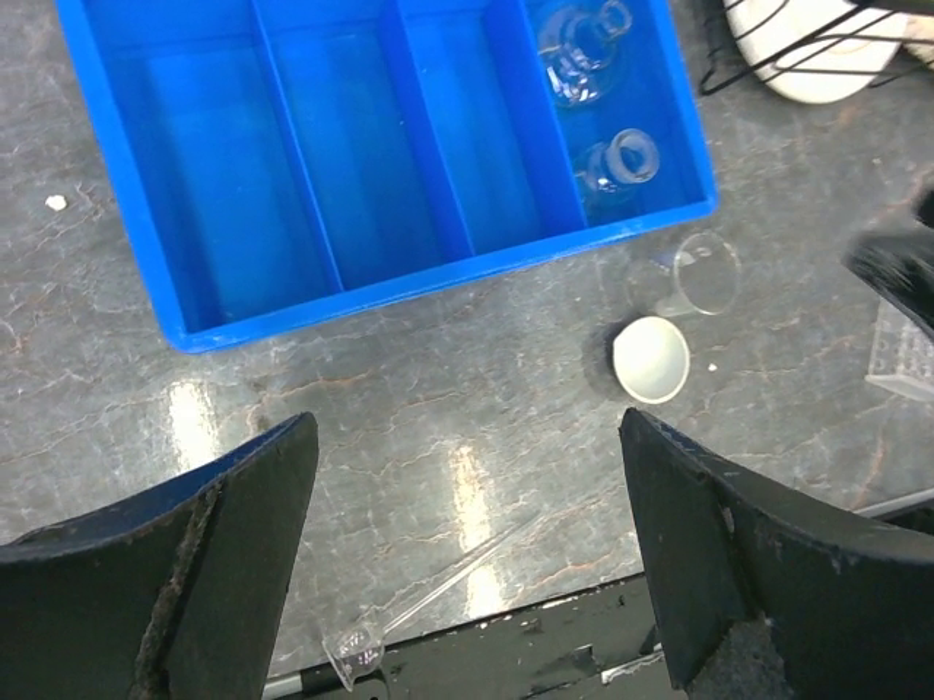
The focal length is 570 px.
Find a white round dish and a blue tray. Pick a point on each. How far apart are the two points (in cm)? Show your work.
White round dish: at (650, 349), depth ~ 43.9 cm
Blue tray: at (323, 159), depth ~ 37.9 cm
Offset across the image ~ 26.7 cm
Depth offset = 43.9 - 37.9 = 6.0 cm
Total distance = sqrt(offset across the image**2 + depth offset**2) = sqrt(26.7**2 + 6.0**2) = 27.4 cm
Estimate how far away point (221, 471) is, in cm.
10.0
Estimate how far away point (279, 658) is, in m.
0.360
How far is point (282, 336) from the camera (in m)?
0.369
